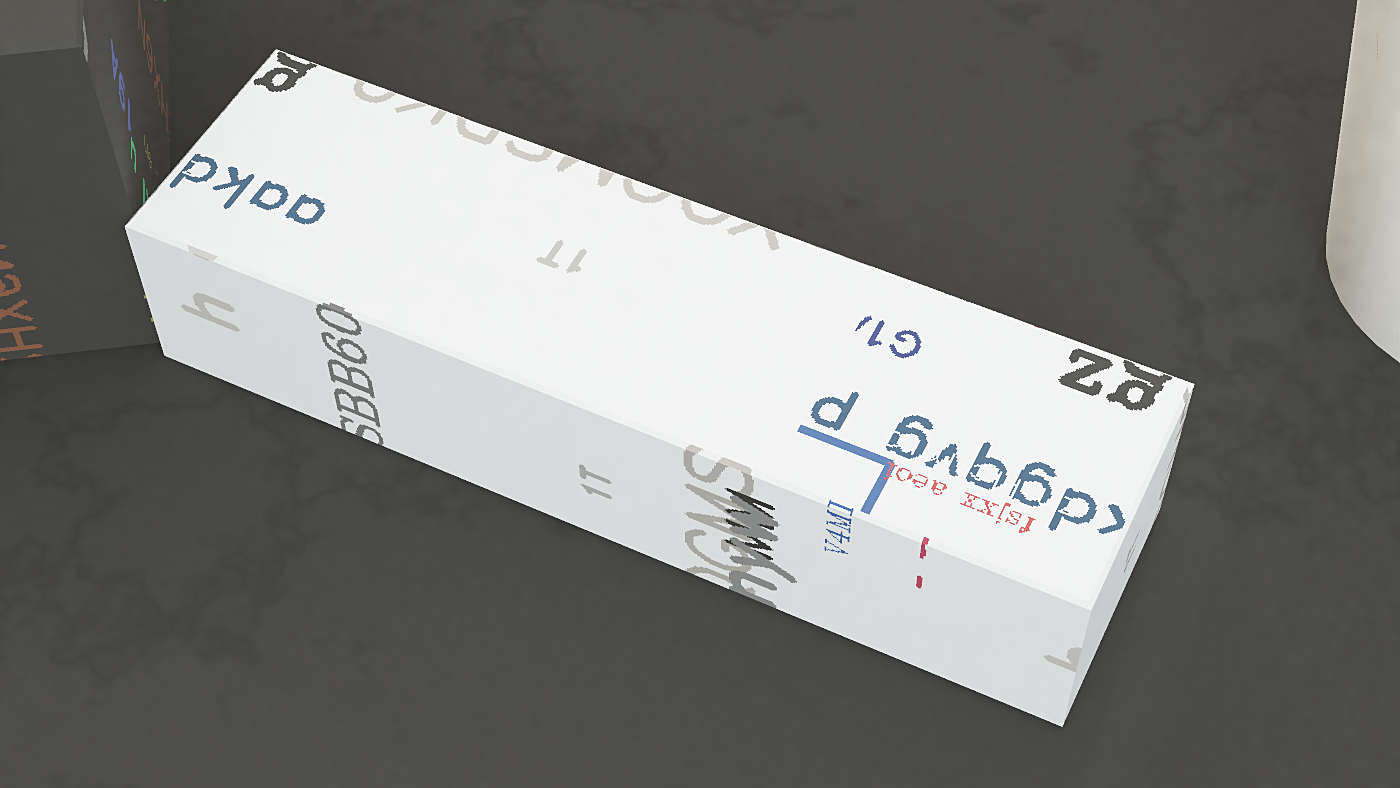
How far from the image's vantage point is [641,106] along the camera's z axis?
46.1 centimetres

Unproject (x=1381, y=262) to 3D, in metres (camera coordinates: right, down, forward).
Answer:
(0.121, -0.023, 0.407)

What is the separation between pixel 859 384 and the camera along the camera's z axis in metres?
0.37

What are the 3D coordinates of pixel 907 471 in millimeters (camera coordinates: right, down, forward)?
(33, 12, 361)

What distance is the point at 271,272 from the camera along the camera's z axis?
15.21 inches

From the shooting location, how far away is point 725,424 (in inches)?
14.43

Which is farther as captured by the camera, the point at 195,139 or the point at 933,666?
the point at 195,139

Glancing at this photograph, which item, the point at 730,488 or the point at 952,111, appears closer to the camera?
the point at 730,488

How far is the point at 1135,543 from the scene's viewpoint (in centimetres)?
37.8

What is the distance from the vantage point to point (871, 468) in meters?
0.36

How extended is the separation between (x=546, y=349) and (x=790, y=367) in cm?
4.0

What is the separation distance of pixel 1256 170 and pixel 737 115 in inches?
4.05

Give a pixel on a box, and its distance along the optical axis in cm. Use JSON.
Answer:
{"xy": [667, 376], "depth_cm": 37.3}

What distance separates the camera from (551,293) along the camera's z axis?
0.38 metres

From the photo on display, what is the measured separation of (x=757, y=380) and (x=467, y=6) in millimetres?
145

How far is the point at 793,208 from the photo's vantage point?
445 mm

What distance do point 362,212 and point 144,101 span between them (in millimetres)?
60

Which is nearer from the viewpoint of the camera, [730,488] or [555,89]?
[730,488]
